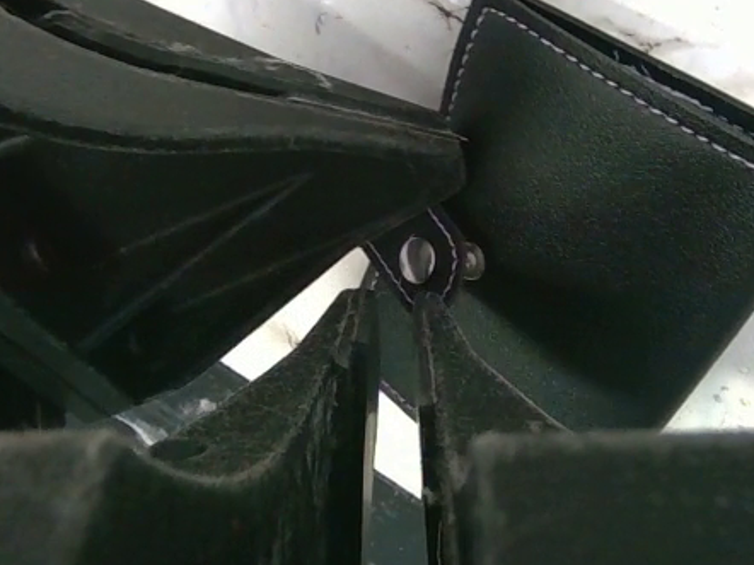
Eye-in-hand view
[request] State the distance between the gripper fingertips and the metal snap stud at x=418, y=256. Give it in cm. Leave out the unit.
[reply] 1.9
